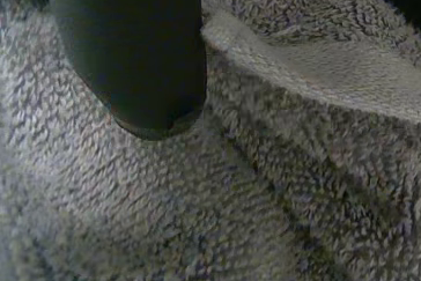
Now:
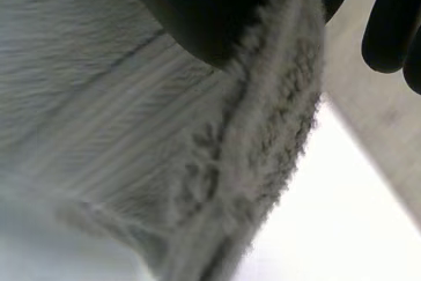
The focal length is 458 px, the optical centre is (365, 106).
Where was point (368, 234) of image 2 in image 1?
out of view
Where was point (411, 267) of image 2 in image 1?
out of view
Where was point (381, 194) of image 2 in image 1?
out of view
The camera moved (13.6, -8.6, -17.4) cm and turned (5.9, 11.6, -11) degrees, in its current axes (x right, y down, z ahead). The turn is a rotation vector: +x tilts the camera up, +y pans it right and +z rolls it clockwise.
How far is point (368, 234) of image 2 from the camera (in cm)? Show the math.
In image 1: out of view, so can't triangulate
Depth ~ 60.3 cm
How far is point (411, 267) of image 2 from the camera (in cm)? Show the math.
In image 1: out of view, so can't triangulate
Depth ~ 62.5 cm
